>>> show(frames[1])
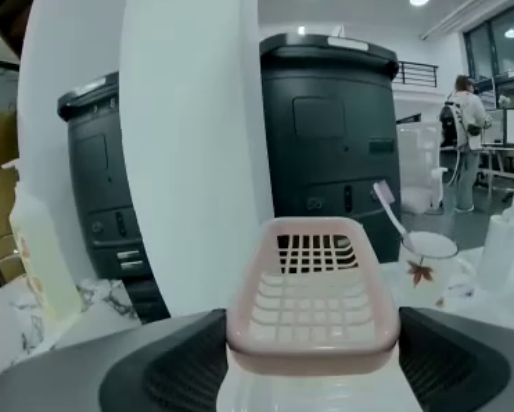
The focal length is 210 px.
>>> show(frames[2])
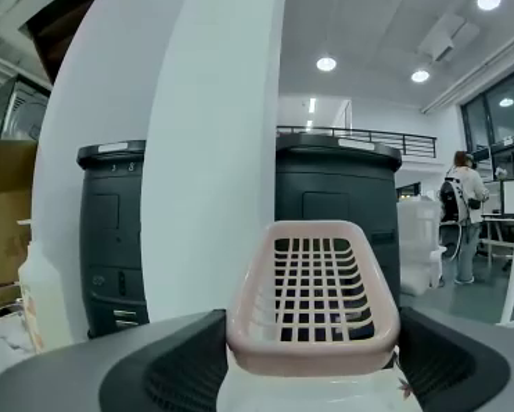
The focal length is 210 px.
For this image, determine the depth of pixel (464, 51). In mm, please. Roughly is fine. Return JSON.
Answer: {"answer_mm": 2566}
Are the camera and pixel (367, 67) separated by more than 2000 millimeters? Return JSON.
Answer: {"answer": true}
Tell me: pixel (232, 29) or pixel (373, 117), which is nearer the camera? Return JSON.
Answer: {"answer": "pixel (232, 29)"}
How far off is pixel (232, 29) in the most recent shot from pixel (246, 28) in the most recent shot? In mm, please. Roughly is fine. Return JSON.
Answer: {"answer_mm": 26}
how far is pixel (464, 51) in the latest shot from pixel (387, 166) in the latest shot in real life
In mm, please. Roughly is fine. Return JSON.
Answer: {"answer_mm": 5526}
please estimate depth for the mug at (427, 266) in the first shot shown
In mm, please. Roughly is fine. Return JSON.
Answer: {"answer_mm": 182}
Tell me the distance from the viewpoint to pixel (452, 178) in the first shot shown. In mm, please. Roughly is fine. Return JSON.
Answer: {"answer_mm": 1734}
